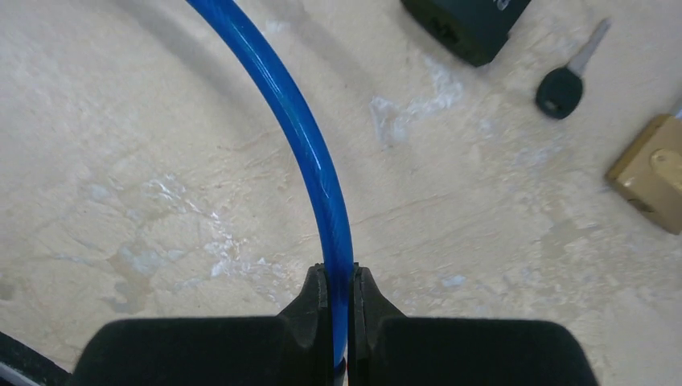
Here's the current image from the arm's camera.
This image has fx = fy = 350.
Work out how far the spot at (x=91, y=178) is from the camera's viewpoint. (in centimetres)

I'd estimate 19.0 centimetres.

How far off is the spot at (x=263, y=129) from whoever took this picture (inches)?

The spot at (x=263, y=129) sits about 7.7 inches away.

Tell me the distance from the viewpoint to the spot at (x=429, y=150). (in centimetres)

Close to 21.0 centimetres.

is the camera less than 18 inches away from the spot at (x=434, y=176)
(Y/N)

Y

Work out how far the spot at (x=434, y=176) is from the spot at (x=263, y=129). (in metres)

About 0.105 metres apart.

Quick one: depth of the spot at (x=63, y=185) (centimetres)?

Estimated at 18.9 centimetres.

